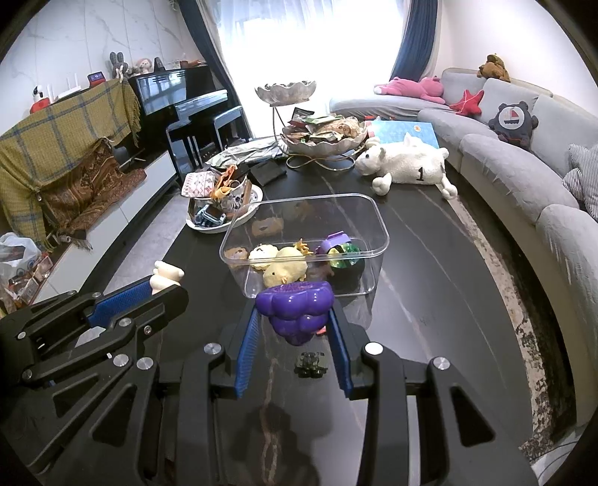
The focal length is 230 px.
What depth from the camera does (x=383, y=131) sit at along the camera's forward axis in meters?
0.650

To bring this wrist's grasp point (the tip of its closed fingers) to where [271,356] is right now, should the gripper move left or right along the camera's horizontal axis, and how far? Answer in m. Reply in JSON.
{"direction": "left", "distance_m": 0.031}

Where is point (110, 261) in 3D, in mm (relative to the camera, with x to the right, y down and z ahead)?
(-1131, 108, 1091)

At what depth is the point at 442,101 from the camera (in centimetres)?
162.5

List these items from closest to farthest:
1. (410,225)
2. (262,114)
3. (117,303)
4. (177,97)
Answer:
(117,303)
(410,225)
(177,97)
(262,114)

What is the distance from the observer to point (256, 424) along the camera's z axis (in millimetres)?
216

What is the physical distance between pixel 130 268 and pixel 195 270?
1051mm

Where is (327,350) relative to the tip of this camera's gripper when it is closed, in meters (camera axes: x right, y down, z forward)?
(0.045, 0.108, 0.154)

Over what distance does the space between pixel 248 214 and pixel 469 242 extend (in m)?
0.453

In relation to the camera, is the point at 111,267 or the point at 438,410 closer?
the point at 438,410

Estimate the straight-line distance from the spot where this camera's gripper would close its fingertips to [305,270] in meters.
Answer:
0.232

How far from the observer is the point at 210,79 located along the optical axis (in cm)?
219.1

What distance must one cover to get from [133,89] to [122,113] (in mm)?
224

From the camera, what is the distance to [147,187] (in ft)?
4.385

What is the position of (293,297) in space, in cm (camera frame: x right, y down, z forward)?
(0.0, 2.4, 10.2)

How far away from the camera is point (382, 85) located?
1.892m

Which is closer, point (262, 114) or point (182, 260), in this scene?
point (182, 260)

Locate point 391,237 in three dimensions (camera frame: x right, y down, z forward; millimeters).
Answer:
(196, -11, 425)

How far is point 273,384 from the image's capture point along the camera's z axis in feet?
0.839

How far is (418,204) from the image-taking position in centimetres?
49.3

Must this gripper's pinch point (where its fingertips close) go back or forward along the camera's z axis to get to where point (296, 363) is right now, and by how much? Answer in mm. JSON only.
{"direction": "forward", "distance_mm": 146}

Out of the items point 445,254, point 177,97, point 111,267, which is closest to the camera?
point 445,254

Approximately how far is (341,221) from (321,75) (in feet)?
8.446

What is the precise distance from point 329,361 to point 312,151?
54.8 centimetres

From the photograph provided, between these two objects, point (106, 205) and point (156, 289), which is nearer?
point (156, 289)

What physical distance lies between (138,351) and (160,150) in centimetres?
196.8

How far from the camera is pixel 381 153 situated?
54.3 centimetres
